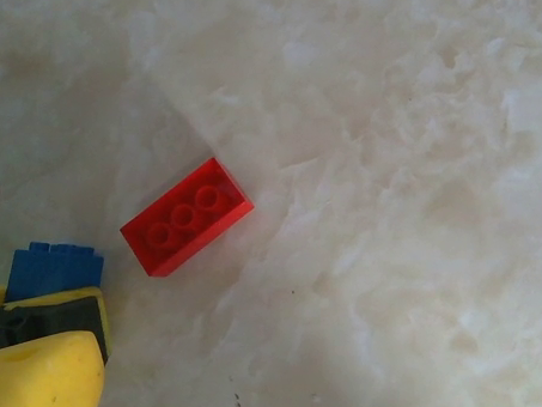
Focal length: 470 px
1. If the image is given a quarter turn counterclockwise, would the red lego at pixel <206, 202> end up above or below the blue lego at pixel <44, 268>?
above
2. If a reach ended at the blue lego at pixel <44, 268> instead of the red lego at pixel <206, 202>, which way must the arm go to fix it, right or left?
right
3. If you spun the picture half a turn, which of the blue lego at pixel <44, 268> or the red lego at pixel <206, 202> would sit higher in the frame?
the blue lego
